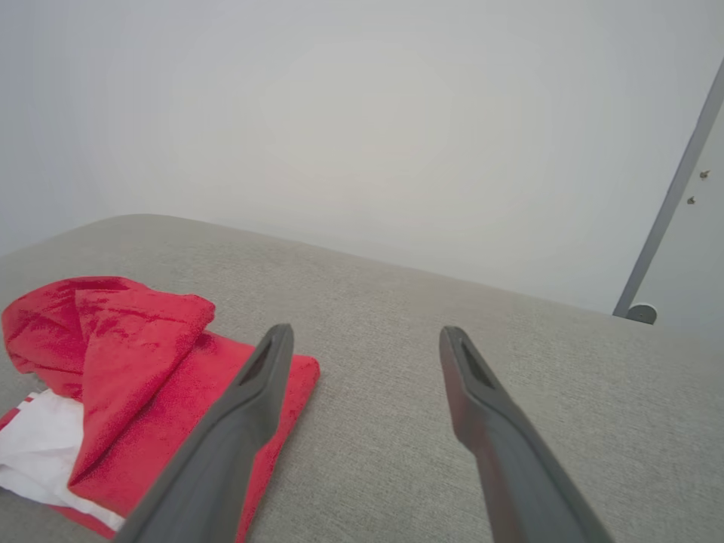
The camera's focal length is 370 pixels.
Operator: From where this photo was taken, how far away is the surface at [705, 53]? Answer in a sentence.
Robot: As far as I can tell, the surface at [705, 53] is 42.7 centimeters from the camera.
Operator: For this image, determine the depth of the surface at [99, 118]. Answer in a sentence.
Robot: The surface at [99, 118] sits 77.0 centimeters from the camera.
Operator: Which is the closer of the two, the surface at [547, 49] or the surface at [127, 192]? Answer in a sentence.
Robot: Out of the surface at [547, 49] and the surface at [127, 192], closest to the camera is the surface at [547, 49].
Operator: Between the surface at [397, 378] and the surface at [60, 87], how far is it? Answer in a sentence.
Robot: In the real scene, the surface at [60, 87] and the surface at [397, 378] are separated by 92.2 centimeters, point to point.
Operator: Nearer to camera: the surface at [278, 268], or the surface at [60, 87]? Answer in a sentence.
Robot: In the comparison between the surface at [278, 268] and the surface at [60, 87], the closer to the camera is the surface at [278, 268].
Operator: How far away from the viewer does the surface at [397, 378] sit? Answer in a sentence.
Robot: The surface at [397, 378] sits 28.7 centimeters from the camera.
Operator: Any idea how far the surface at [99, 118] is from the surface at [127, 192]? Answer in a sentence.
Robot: The segment joining the surface at [99, 118] and the surface at [127, 192] has a length of 19.3 centimeters.
